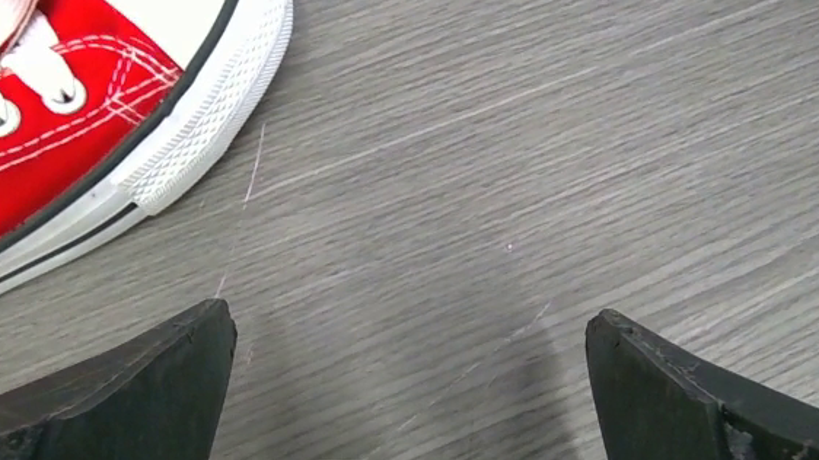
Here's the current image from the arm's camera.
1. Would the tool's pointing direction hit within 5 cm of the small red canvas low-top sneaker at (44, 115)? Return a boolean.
false
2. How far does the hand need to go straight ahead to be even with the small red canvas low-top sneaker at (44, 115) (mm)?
approx. 42 mm
